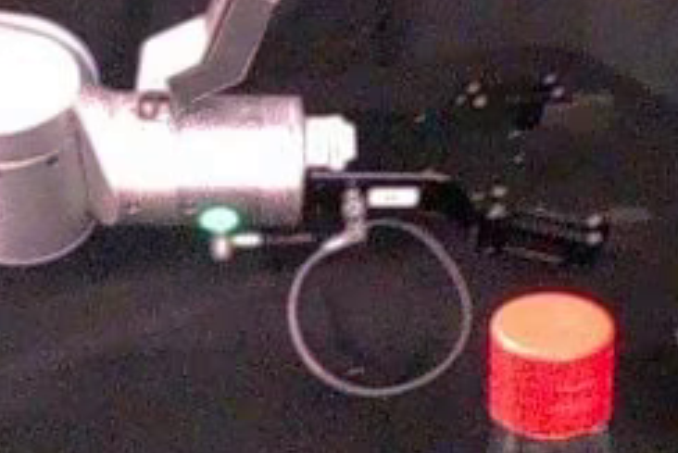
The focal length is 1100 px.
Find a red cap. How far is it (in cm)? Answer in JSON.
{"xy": [548, 334], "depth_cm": 25.6}
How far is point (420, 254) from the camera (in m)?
0.639
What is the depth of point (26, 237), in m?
0.454
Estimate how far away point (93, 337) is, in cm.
55.9
